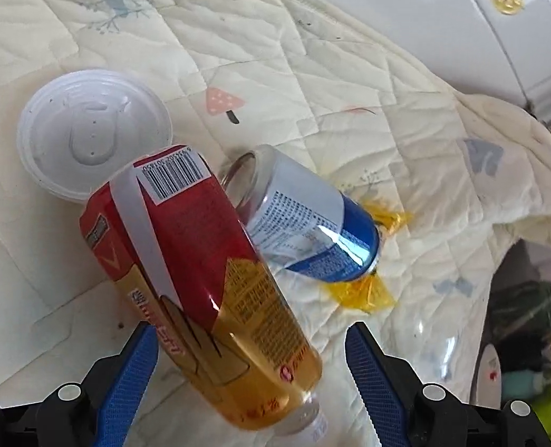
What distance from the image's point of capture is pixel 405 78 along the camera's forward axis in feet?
0.828

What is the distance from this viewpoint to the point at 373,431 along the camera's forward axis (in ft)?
0.807

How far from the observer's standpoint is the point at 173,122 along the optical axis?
0.699 ft

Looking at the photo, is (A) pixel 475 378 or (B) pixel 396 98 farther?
(A) pixel 475 378

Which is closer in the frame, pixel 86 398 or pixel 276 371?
pixel 86 398

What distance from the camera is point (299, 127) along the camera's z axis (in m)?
0.261

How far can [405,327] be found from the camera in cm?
32.3

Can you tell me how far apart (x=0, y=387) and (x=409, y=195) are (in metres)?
0.343

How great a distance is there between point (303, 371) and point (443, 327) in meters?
0.297

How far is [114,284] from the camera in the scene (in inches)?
5.82

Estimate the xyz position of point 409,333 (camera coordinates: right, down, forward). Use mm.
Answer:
(151, 118, 324)

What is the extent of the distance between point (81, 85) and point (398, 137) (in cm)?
26.4

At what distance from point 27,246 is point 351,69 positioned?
25.7cm

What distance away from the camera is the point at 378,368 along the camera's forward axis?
8.5 cm

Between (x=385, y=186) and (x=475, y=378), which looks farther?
(x=475, y=378)

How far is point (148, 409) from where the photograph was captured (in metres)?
0.148

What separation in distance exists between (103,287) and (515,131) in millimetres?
402

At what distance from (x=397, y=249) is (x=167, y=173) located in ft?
0.873

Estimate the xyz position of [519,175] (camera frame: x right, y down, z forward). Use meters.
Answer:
(0.251, -0.053, 0.263)

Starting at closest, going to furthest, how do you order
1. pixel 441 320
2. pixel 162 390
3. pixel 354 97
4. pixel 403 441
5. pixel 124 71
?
pixel 403 441, pixel 162 390, pixel 124 71, pixel 354 97, pixel 441 320

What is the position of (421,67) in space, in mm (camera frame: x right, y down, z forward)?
(131, -140, 245)

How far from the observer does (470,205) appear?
11.00 inches

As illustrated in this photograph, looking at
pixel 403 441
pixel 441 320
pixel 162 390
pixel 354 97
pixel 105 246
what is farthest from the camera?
pixel 441 320
